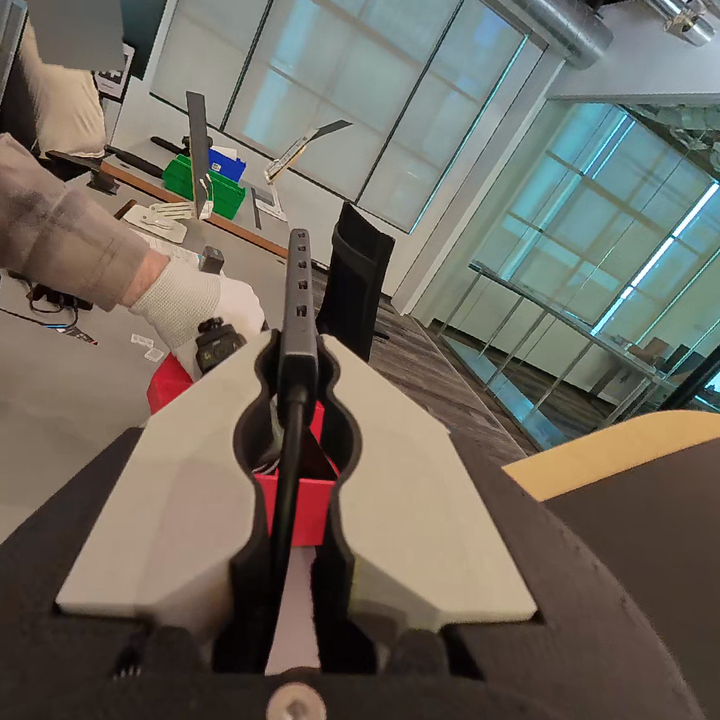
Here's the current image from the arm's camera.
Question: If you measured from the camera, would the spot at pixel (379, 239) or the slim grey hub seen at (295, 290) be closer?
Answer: Closer: the slim grey hub seen at (295, 290)

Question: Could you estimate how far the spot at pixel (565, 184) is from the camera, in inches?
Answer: Its depth is about 214.1in.

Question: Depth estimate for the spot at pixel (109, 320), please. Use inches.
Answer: Approximately 30.3in.

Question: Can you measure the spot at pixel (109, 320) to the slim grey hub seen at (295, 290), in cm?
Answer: Around 74.5cm.

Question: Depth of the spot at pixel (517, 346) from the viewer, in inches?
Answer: Close to 205.6in.

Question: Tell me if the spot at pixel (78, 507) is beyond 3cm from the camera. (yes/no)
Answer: Yes.

